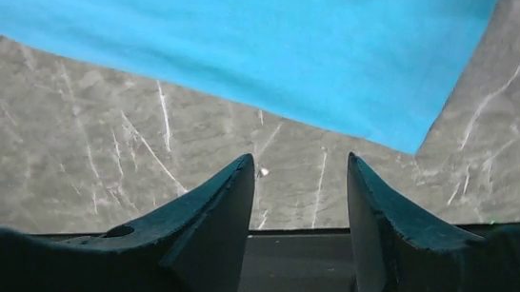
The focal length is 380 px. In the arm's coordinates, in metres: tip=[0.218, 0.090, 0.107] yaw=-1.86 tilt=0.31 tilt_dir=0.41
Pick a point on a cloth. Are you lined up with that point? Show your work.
Cloth: pixel (337, 20)
Going straight down, the gripper lands at: (338, 52)
Error right in the image ~ -0.002 m
Error up in the image ~ 0.020 m
Image right, in the arm's axes = (cos(yaw), sin(yaw)) = (cos(-1.86), sin(-1.86)) = (-0.285, -0.958)
Image up, in the arm's axes = (-sin(yaw), cos(yaw)) = (0.958, -0.285)
Move = error right * image right + error up * image up = -0.002 * (-0.285, -0.958) + 0.020 * (0.958, -0.285) = (0.020, -0.004) m
Target = tip + move = (0.218, 0.090) + (0.020, -0.004) = (0.238, 0.086) m
Length of the move = sqrt(0.020**2 + (-0.004)**2) = 0.02040 m
Lined up (within 0.02 m)? 0.02040 >= 0.02, so no
